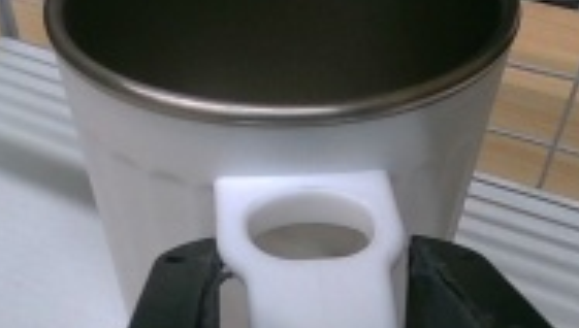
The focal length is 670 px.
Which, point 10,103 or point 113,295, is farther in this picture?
point 10,103

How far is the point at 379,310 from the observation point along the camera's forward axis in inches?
3.07

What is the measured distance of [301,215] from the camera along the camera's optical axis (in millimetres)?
98

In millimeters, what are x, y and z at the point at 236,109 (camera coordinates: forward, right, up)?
(99, -8, 8)

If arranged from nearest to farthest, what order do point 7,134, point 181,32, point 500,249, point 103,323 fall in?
point 181,32 < point 103,323 < point 500,249 < point 7,134

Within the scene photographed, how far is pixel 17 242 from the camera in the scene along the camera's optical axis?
21.9 cm

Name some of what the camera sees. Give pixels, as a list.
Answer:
- mug (286, 103)

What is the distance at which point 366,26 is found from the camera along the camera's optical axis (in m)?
0.163

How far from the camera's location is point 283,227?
0.313ft

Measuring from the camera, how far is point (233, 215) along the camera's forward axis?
0.087 m

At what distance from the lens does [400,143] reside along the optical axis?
0.106m

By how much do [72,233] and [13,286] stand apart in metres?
0.027

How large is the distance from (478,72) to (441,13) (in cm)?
4.3

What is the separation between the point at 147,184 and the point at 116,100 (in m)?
0.014

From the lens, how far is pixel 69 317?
19.6 cm

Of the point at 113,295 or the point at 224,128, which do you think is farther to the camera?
the point at 113,295

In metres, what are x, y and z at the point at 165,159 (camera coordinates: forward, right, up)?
(0.108, -0.020, 0.001)
